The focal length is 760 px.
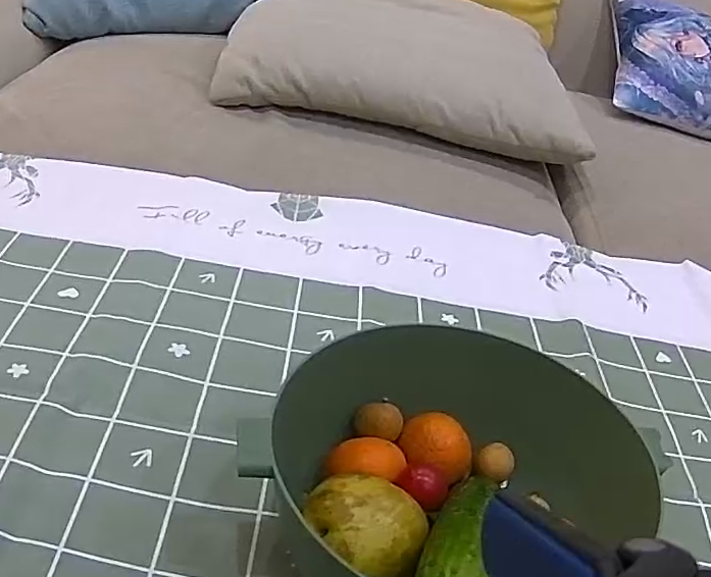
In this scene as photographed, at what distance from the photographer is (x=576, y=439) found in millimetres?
412

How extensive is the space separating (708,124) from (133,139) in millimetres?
855

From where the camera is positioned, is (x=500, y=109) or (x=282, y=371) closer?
(x=282, y=371)

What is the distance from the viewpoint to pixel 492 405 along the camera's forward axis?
0.438 m

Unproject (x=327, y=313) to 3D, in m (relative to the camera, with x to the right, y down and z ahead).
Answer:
(-0.020, 0.018, 0.568)

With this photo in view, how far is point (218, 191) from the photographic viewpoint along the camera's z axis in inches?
27.87

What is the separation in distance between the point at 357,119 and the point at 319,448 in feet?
1.856

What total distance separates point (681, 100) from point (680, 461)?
77.7cm

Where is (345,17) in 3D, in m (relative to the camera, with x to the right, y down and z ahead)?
(-0.006, -0.346, 0.937)

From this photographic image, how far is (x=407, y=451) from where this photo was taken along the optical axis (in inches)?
16.03

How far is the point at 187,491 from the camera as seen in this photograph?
1.303 ft

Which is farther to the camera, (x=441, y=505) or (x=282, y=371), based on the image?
(x=282, y=371)

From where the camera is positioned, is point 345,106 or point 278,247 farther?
point 345,106

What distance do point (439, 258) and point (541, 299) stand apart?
0.317ft

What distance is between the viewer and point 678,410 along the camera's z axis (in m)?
0.542

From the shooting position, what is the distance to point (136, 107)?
84.7 cm

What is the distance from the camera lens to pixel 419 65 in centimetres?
86.8
